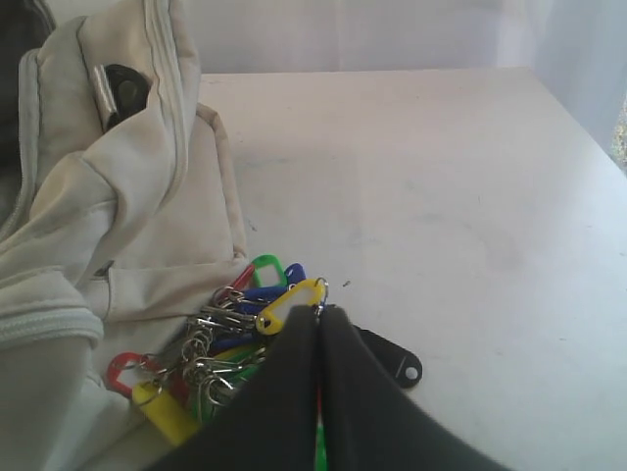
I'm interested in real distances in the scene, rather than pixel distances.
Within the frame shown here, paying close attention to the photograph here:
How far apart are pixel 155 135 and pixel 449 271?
0.234m

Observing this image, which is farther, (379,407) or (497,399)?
(497,399)

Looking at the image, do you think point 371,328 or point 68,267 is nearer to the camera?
point 68,267

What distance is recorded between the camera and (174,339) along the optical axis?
1.003 ft

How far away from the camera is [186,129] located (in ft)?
0.856

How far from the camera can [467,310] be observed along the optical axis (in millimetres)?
334

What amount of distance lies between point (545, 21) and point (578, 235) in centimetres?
46.2

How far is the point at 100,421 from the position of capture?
0.799 ft

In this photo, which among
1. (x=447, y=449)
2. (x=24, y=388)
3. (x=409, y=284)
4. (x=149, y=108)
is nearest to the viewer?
(x=447, y=449)

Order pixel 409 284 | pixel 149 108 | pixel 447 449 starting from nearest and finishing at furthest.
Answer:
1. pixel 447 449
2. pixel 149 108
3. pixel 409 284

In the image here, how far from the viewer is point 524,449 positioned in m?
0.255

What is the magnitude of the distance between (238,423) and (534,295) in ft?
1.057

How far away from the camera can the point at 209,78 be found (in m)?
0.708

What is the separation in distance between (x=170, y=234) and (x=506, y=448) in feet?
0.801

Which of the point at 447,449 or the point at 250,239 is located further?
the point at 250,239

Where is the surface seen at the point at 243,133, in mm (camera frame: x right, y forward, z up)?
(-81, 561, 93)

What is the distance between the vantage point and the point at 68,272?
0.634 feet

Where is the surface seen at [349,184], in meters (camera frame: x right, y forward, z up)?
(0.035, 0.466, 0.028)

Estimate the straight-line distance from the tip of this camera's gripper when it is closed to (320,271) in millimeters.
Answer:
249

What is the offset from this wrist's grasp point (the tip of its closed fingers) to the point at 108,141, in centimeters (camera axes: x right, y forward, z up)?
(-9.7, 10.7, 6.7)

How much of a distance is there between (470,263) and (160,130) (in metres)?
0.248

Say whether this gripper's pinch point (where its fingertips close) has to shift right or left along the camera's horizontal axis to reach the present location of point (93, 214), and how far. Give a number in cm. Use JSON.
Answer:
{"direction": "left", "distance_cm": 9.1}

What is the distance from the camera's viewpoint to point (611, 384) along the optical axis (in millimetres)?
285

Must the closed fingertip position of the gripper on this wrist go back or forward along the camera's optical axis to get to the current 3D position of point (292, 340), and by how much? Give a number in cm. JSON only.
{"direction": "back", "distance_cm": 2.4}

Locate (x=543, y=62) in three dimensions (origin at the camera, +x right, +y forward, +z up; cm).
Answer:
(35.7, 75.5, 23.5)

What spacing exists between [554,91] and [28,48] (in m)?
0.735

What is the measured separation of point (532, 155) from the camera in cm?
50.1
